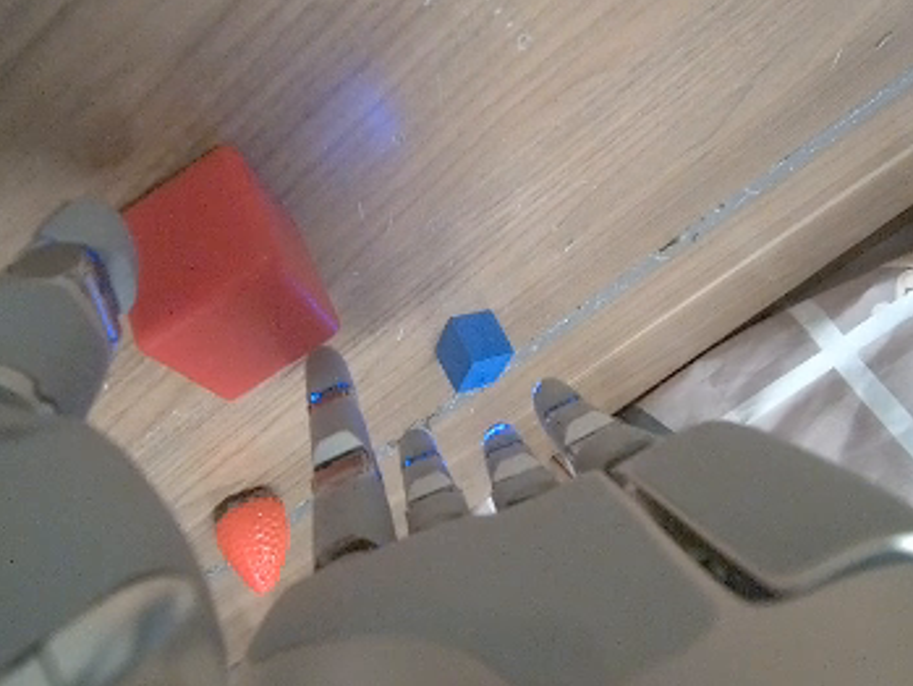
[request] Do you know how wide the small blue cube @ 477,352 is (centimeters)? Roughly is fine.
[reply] It's about 3 centimeters across.
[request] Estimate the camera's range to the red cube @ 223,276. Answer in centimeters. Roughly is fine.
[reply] Roughly 14 centimeters from the viewpoint.
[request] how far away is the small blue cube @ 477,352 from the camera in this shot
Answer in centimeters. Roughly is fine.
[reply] It's roughly 27 centimeters from the lens.
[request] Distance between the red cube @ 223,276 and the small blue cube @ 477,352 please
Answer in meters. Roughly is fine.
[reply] roughly 0.15 meters
